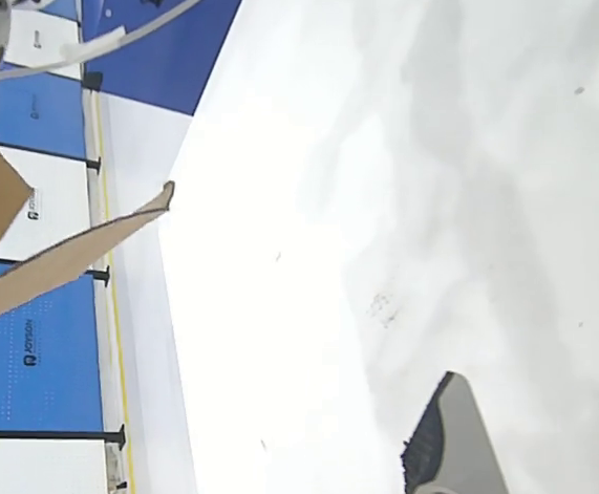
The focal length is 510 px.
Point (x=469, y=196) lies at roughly 0.294m from the camera.
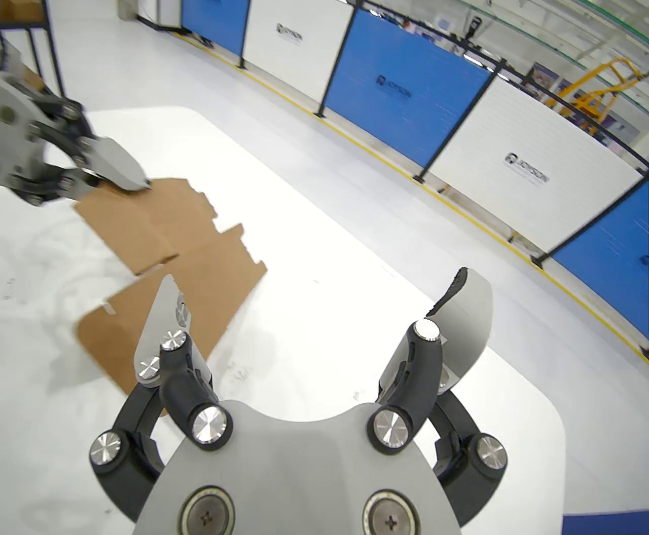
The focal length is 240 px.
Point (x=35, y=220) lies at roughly 0.298m from the camera.
